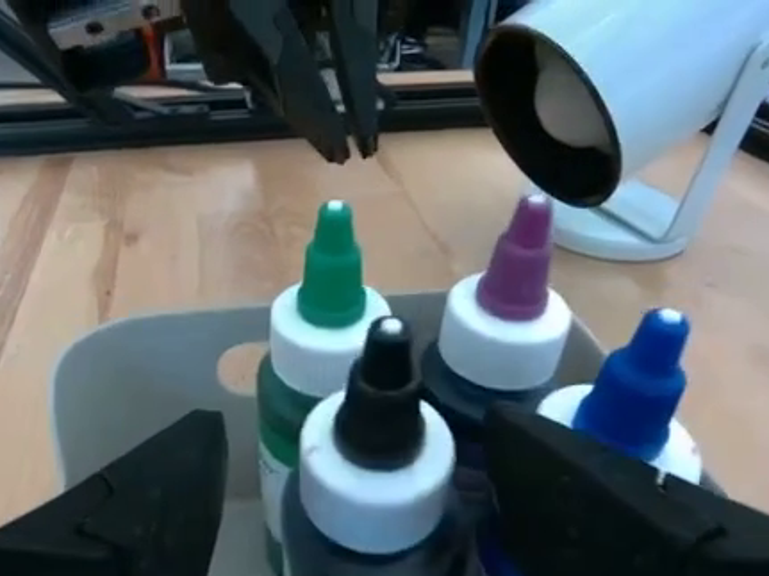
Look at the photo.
Operator: how far r the fingers from the black-tipped bottle at (380, 473)
No need to be exact.
Robot: 2cm.
